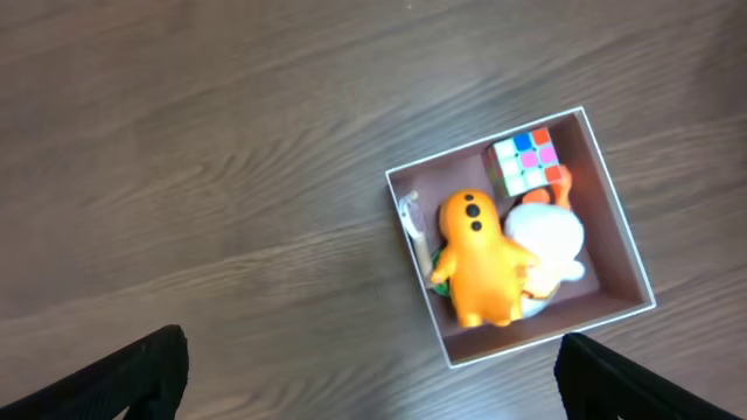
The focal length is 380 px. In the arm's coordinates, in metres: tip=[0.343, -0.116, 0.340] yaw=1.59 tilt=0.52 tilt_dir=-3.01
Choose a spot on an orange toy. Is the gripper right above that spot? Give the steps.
Orange toy: at (486, 261)
Going straight down, the gripper lands at: (394, 258)
Error right in the image ≈ 0.089 m
Error up in the image ≈ 0.002 m
Image right, in the arm's axes = (cos(yaw), sin(yaw)) = (cos(1.59), sin(1.59)) = (-0.019, 1.000)
Image up, in the arm's axes = (-sin(yaw), cos(yaw)) = (-1.000, -0.019)
Move = error right × image right + error up × image up = 0.089 × (-0.019, 1.000) + 0.002 × (-1.000, -0.019) = (-0.004, 0.089) m
Target = tip + move = (0.343, -0.116) + (-0.004, 0.089) = (0.339, -0.027) m
Distance to move = √((-0.004)² + 0.089²) = 0.089 m
Lined up (within 0.02 m)? 0.089 ≥ 0.02, so no
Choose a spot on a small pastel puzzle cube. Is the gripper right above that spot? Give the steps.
Small pastel puzzle cube: at (522, 163)
Going straight down, the gripper lands at: (394, 258)
Error right in the image ≈ 0.129 m
Error up in the image ≈ 0.100 m
Image right, in the arm's axes = (cos(yaw), sin(yaw)) = (cos(1.59), sin(1.59)) = (-0.019, 1.000)
Image up, in the arm's axes = (-sin(yaw), cos(yaw)) = (-1.000, -0.019)
Move = error right × image right + error up × image up = 0.129 × (-0.019, 1.000) + 0.100 × (-1.000, -0.019) = (-0.102, 0.127) m
Target = tip + move = (0.343, -0.116) + (-0.102, 0.127) = (0.241, 0.011) m
Distance to move = √((-0.102)² + 0.127²) = 0.163 m
Lined up (within 0.02 m)? 0.163 ≥ 0.02, so no
